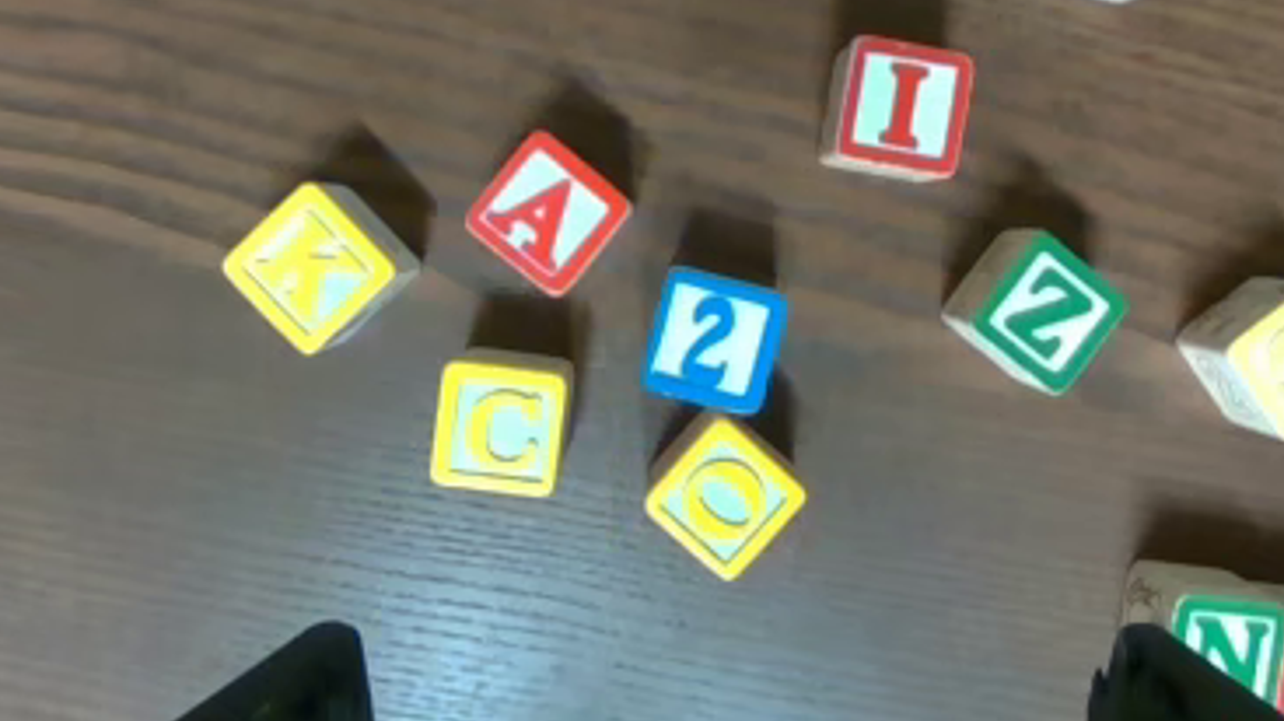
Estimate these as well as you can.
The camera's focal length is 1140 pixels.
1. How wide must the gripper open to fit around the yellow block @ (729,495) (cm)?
3.2 cm
